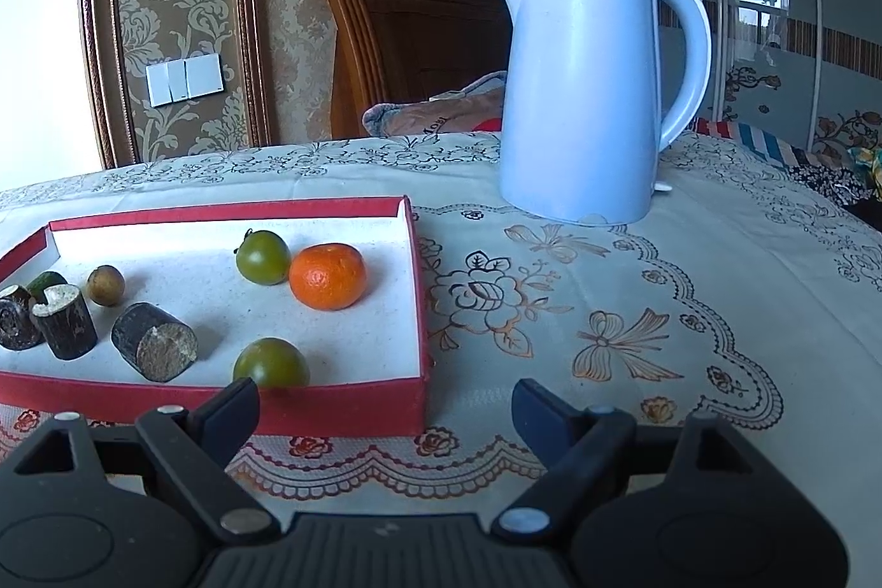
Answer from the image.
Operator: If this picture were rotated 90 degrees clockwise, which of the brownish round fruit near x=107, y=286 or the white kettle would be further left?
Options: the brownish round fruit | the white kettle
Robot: the brownish round fruit
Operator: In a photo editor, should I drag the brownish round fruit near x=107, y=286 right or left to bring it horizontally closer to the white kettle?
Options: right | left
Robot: right
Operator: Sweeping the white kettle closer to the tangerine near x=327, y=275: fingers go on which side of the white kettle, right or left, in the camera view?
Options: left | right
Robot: right
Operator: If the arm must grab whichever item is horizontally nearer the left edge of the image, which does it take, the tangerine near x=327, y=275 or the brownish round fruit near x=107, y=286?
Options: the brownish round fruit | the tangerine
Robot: the brownish round fruit
